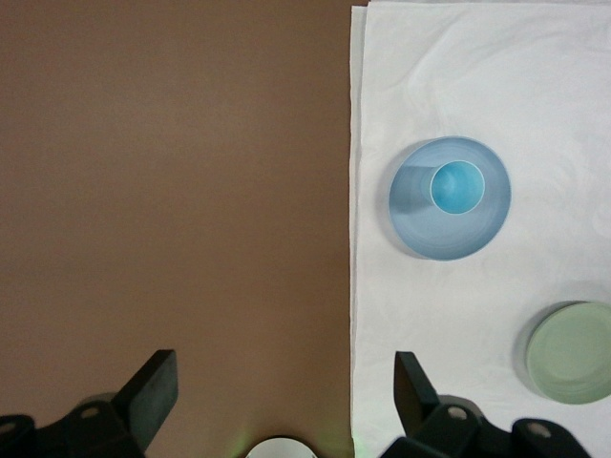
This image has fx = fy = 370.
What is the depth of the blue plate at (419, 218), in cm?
59.1
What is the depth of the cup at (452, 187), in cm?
54.6
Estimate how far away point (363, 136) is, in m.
0.58
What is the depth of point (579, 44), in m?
0.56
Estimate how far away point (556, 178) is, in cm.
60.6
